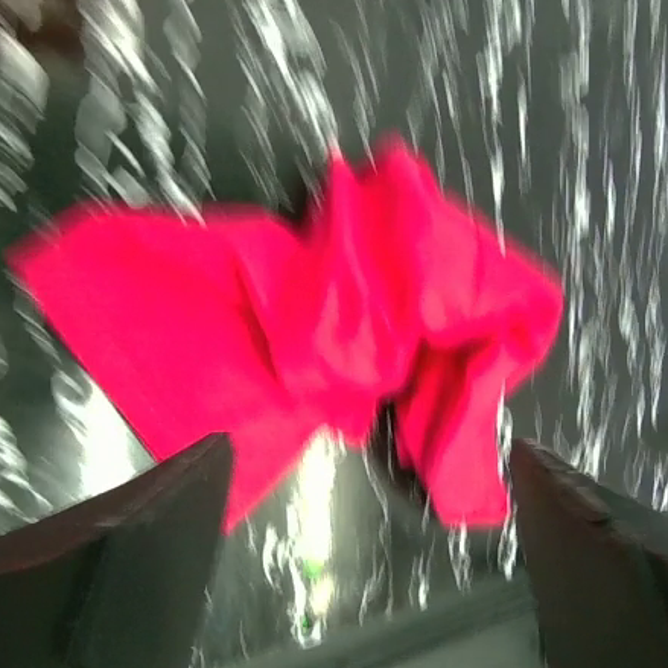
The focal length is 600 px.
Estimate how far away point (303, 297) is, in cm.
36.9
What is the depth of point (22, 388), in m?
0.316
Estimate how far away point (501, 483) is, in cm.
50.5
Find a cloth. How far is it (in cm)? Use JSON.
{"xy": [242, 323], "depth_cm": 37.1}
